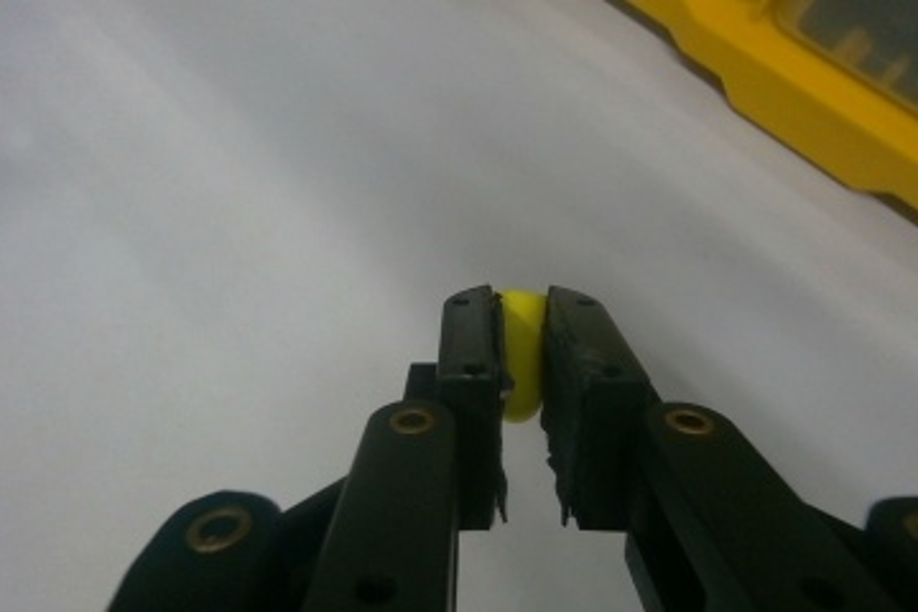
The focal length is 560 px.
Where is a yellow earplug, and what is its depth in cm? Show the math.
Pixel: (521, 302)
Edge pixels: (522, 291), (522, 422)
Size in pixels = 422 − 291 = 131 px
Actual size ≈ 2.4 cm
Distance from the camera = focal length × actual size ÷ size in pixels = 560 × 2.4 ÷ 131 = 10.3 cm
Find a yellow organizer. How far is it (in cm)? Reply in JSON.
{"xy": [868, 77], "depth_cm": 16.0}
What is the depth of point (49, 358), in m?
0.173
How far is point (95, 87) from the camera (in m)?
0.205
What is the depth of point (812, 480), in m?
0.155
